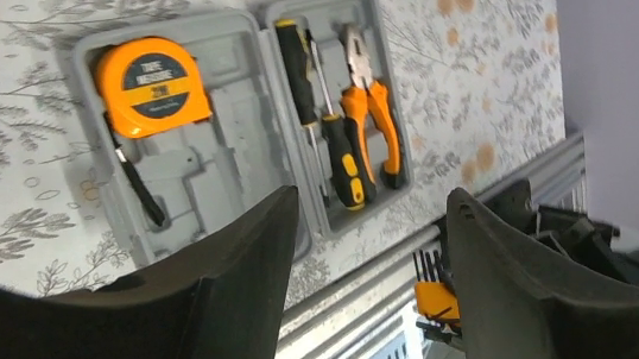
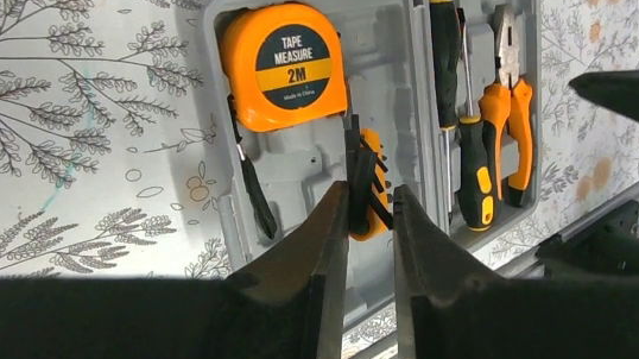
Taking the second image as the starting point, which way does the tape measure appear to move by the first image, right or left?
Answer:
Left
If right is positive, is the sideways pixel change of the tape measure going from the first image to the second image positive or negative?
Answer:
Positive
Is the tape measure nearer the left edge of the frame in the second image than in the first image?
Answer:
No
